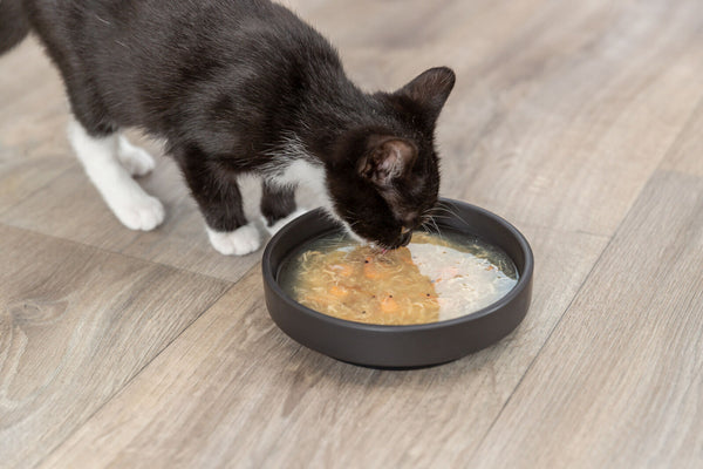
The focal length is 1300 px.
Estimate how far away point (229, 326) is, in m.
0.845
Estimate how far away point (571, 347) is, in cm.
81.2
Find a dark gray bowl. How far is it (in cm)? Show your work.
Position in the image: (411, 335)
Edges: (268, 310), (531, 291)
Size in pixels = √((531 - 268)² + (310 - 291)²) = 264 px
Actual size ≈ 15.5 cm
Depth = focal length × actual size / size in pixels = 1300 × 15.5 / 264 = 76.3 cm
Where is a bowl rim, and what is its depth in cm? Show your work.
Position in the image: (411, 326)
Edges: (268, 284), (531, 274)
Size in pixels = √((531 - 268)² + (284 - 274)²) = 263 px
Actual size ≈ 16.0 cm
Depth = focal length × actual size / size in pixels = 1300 × 16.0 / 263 = 79.1 cm
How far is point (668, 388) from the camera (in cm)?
77.4
